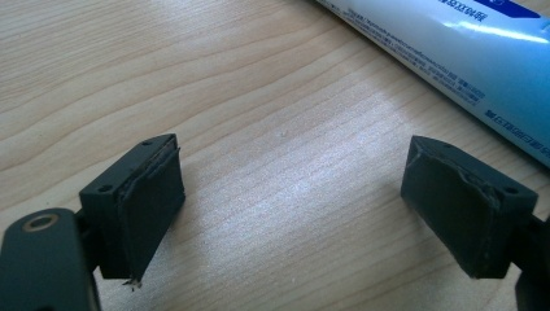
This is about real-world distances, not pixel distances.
Query: How far do you reckon the spot at (138,271) is from the spot at (385,48)?
Result: Looks like 13.0 cm.
Query: Checking: how far is the spot at (40,14) from my camera right now?
Result: Its depth is about 14.0 cm.
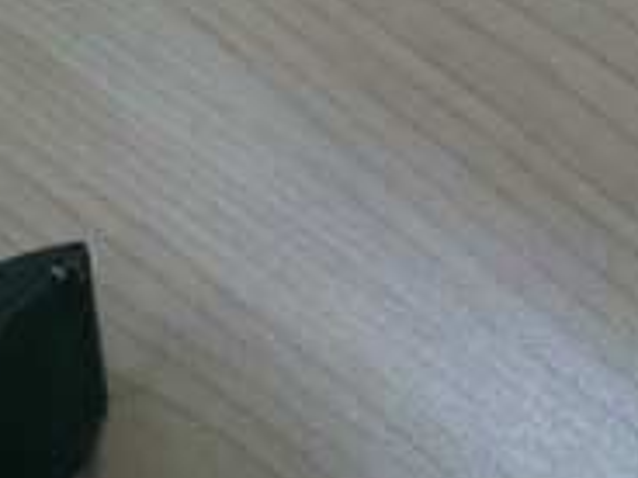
Query: How far do you reckon the spot at (164,91) is from the spot at (84,112)?
Result: Looks like 1.3 cm.
Query: Checking: how far is the spot at (438,445) from my camera right now?
Result: Its depth is about 9.5 cm.
